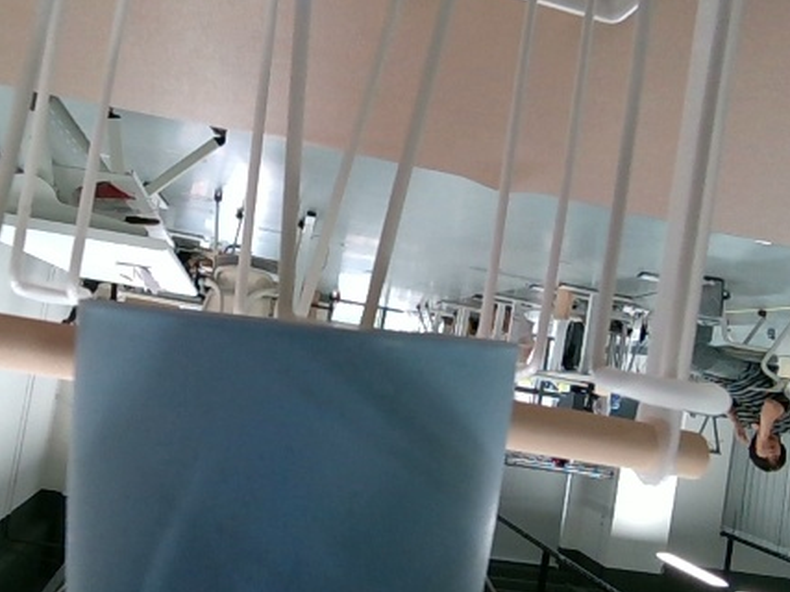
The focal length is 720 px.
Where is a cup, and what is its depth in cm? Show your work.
Pixel: (285, 531)
Edges: (67, 527), (488, 552)
Size in the image = √((488 − 67)² + (552 − 527)²) = 422 px
Physical size ≈ 7.1 cm
Depth = focal length × physical size / size in the image = 720 × 7.1 / 422 = 12.1 cm
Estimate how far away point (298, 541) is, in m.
0.112
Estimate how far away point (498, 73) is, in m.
0.371
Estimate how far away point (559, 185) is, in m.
0.547
